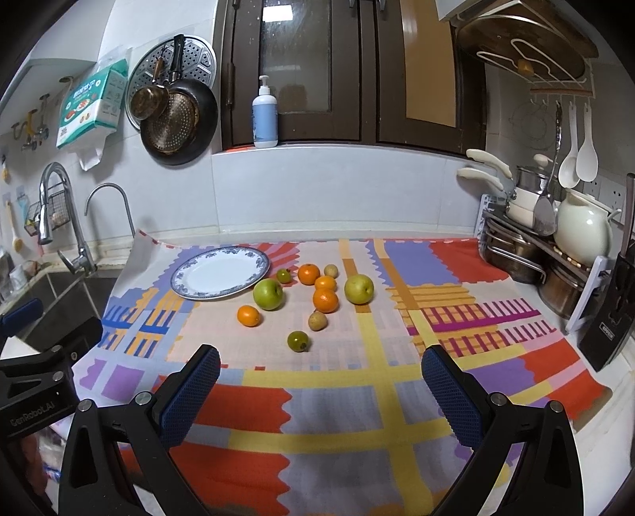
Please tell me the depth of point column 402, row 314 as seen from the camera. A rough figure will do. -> ~38 centimeters
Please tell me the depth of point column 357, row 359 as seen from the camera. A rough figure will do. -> ~30 centimeters
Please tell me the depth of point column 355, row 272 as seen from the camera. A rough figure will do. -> ~50 centimeters
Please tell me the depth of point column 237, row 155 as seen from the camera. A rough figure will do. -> ~51 centimeters
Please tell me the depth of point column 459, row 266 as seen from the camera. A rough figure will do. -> ~52 centimeters
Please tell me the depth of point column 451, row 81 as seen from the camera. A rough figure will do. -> ~46 centimeters
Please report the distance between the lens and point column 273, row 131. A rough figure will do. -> ~50 centimeters
